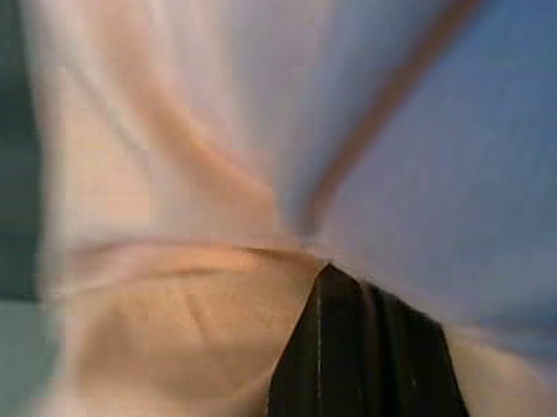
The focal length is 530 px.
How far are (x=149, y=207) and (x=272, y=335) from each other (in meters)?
0.038

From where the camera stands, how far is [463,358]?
71mm

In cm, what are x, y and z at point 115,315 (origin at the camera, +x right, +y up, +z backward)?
(-3.6, -2.4, -11.9)

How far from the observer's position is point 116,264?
0.410ft

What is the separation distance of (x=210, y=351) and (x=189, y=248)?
22 millimetres

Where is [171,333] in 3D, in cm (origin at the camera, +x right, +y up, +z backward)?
(-2.2, -2.5, -10.9)

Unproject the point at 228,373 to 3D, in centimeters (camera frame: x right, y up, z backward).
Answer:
(-0.9, -2.9, -9.3)

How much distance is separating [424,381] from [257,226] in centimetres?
4.2

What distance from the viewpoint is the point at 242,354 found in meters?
0.096

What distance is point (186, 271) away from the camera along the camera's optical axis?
0.115m

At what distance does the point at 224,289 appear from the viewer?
0.350 feet

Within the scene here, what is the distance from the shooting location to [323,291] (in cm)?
7.9

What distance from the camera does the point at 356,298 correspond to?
77 millimetres

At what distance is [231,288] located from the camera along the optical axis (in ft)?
0.348

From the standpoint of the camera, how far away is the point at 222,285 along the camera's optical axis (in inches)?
4.23

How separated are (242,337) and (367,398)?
36 millimetres
